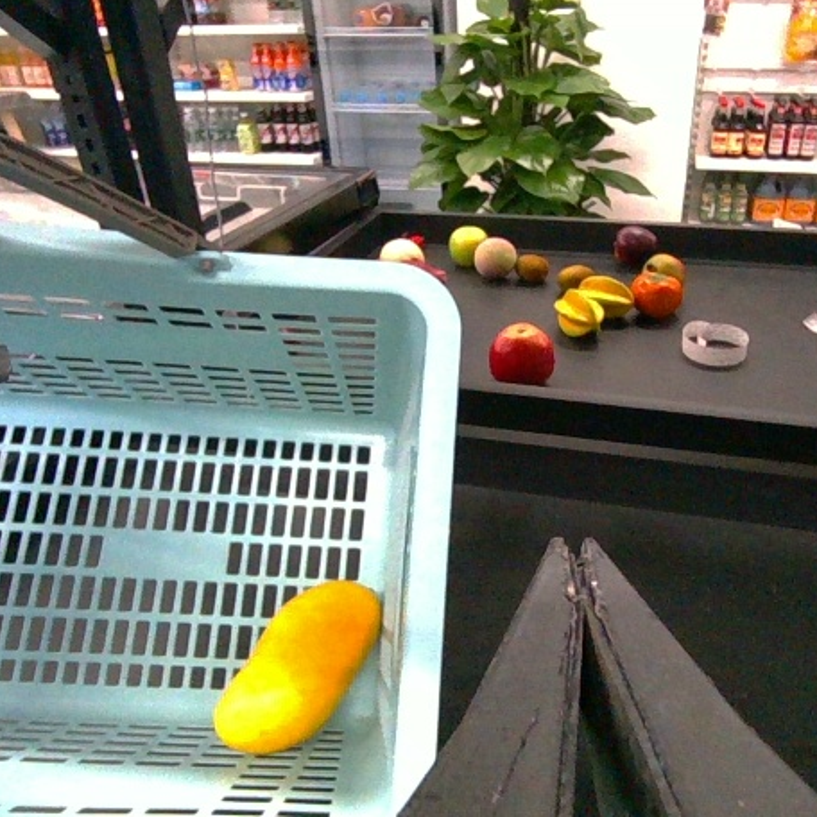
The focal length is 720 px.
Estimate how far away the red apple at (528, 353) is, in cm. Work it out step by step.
Physical size ≈ 8.8 cm
Opposite edges: (490, 353), (552, 353)
Size in the image = 552 - 490 = 62 px
Depth = focal length * physical size / size in the image = 720 * 8.8 / 62 = 102.2 cm
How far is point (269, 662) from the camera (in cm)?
42.0
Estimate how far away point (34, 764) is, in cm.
38.6
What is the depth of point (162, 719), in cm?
45.9
